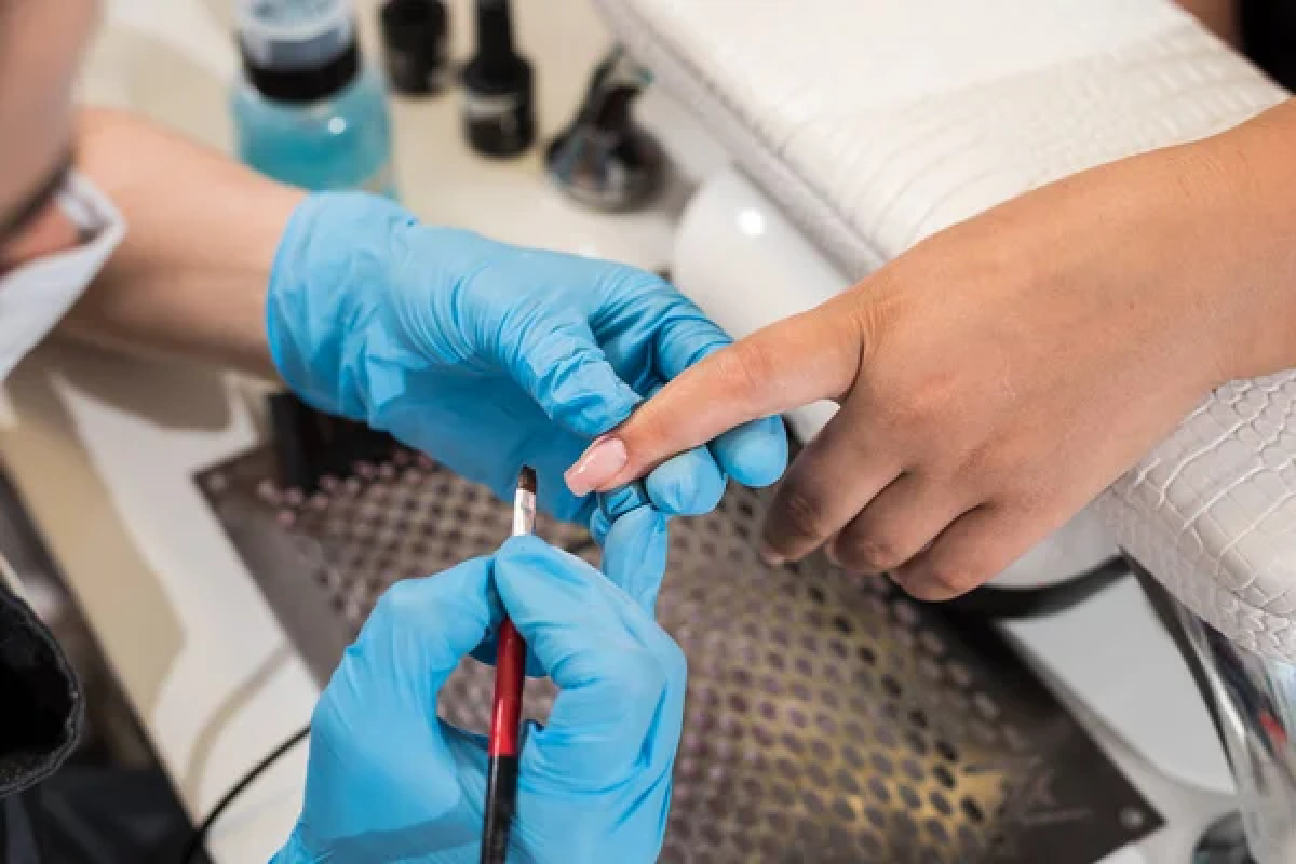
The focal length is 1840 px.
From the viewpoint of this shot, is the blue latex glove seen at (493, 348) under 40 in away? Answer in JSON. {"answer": true}
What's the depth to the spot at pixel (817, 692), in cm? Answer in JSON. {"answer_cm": 58.0}
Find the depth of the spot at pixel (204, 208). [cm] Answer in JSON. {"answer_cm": 62.9}
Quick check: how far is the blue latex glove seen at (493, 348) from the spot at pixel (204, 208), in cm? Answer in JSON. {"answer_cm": 15.5}
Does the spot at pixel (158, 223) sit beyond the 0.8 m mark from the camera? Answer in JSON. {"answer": false}
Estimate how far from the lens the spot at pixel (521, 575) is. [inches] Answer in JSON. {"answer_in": 18.4}
